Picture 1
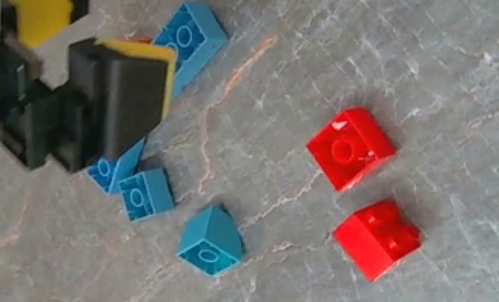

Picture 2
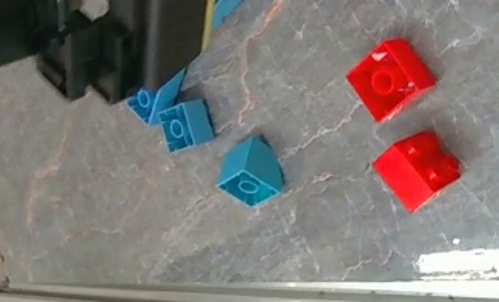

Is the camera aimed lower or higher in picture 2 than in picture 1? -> Lower.
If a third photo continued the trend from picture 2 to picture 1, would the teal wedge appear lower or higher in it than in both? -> Lower.
